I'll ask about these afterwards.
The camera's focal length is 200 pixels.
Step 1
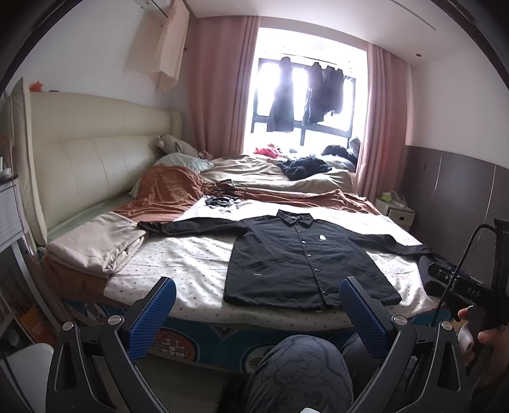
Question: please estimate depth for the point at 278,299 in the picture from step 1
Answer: The depth is 0.390 metres.

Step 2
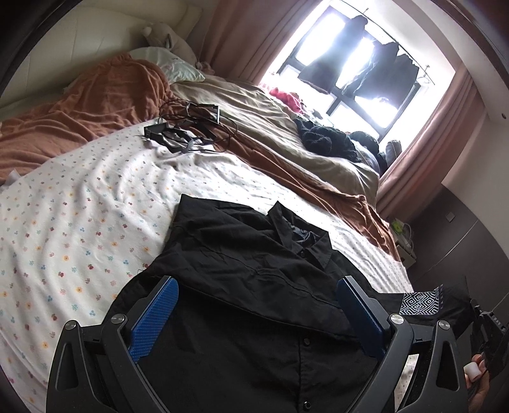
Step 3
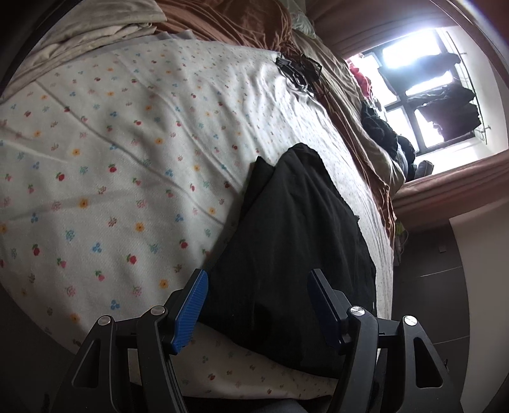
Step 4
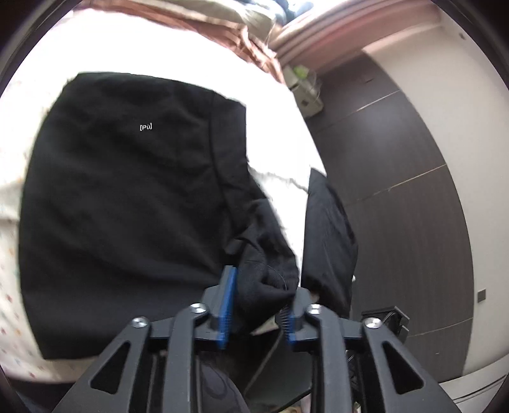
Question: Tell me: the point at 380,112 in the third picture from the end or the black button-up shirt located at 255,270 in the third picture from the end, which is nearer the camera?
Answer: The black button-up shirt located at 255,270 in the third picture from the end, I think.

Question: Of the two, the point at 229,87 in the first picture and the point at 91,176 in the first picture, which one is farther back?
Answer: The point at 229,87 in the first picture lies farther out.

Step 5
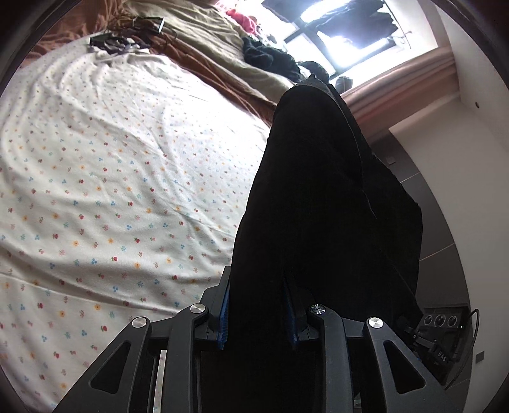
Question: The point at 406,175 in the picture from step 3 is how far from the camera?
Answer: Looks like 1.440 metres.

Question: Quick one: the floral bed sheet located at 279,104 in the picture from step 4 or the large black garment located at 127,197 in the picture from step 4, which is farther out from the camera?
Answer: Probably the floral bed sheet.

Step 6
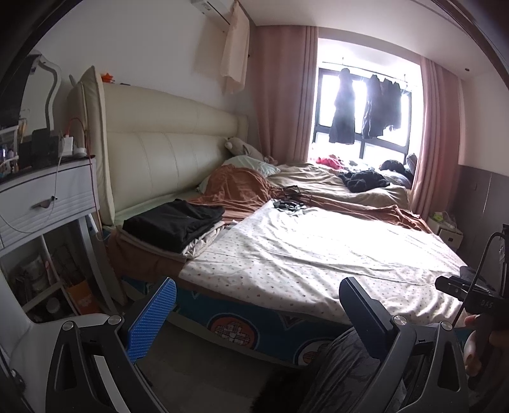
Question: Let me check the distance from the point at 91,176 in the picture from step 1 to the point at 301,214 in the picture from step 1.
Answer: Looks like 1.106 metres.

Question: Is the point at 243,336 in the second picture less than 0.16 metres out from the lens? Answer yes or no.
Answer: No

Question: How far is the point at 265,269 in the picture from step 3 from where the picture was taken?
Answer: Roughly 0.172 metres from the viewpoint.

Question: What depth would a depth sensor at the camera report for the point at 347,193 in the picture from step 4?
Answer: Looks like 1.350 metres.

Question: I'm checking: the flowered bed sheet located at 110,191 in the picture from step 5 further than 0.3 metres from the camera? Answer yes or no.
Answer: No

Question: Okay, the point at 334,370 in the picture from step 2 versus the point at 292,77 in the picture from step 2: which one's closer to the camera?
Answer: Closer: the point at 334,370 in the picture from step 2

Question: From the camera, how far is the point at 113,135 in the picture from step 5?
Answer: Roughly 0.231 metres from the viewpoint.

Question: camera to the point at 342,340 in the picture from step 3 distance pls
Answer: It's 0.061 metres away.

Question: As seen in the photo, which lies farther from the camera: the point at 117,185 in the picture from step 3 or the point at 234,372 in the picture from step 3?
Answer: Probably the point at 234,372 in the picture from step 3.

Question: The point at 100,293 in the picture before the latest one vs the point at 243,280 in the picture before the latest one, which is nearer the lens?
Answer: The point at 243,280 in the picture before the latest one is nearer the lens.

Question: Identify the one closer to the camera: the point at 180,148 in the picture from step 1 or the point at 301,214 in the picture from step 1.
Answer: The point at 301,214 in the picture from step 1, I think.

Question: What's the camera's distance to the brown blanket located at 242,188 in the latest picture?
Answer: About 1.201 metres.

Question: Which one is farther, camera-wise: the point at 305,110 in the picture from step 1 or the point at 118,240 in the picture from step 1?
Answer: The point at 305,110 in the picture from step 1, I'd say.

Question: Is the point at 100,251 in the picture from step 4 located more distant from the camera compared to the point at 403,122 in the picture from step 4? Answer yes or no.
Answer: No

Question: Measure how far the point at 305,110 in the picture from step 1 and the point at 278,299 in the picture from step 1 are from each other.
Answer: roughly 2.486 metres

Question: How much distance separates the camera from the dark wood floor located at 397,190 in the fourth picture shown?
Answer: 1.083 metres.

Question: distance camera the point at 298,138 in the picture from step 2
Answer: The point at 298,138 in the picture from step 2 sits about 1.050 metres away.

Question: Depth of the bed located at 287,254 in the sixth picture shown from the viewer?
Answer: Estimated at 0.611 metres.

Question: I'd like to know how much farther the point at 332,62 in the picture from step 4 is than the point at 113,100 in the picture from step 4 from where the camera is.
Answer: 1.059 metres, approximately.

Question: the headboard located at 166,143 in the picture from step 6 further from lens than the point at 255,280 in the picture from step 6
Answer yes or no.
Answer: Yes

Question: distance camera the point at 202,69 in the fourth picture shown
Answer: Maybe 0.371 metres.

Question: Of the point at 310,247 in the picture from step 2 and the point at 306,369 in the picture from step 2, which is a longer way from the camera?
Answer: Farther: the point at 310,247 in the picture from step 2

